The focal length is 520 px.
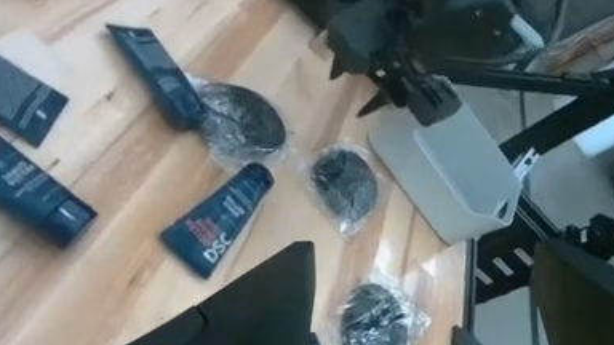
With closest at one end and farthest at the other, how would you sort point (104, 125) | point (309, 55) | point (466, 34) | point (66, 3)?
point (466, 34) → point (104, 125) → point (66, 3) → point (309, 55)

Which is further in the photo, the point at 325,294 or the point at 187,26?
the point at 187,26

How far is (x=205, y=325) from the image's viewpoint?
0.233 ft

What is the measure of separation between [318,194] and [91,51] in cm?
23.1

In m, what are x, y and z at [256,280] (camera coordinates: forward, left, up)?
(0.086, 0.008, -0.017)

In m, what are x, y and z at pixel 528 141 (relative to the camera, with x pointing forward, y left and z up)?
(0.702, -0.316, 0.044)

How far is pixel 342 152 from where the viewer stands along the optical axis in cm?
57.4

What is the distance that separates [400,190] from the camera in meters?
0.618

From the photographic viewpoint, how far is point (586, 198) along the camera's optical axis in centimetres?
385.2

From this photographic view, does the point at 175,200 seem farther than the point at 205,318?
Yes

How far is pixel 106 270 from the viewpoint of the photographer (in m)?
0.350

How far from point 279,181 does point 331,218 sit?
0.066 metres

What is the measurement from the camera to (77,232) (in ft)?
1.062

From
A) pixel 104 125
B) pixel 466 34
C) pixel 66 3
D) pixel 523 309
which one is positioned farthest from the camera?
pixel 523 309

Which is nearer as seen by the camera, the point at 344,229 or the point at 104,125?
the point at 104,125

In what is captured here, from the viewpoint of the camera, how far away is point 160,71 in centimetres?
43.3

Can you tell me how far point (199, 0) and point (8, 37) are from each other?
200 mm

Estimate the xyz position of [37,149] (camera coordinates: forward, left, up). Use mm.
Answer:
(361, 171, 15)

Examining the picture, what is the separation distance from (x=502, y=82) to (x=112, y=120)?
47.9 centimetres

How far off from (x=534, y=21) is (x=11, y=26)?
223.7 cm

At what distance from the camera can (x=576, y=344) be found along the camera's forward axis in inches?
3.25

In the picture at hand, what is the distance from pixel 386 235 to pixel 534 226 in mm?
377

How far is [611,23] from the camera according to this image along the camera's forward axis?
2.094 meters
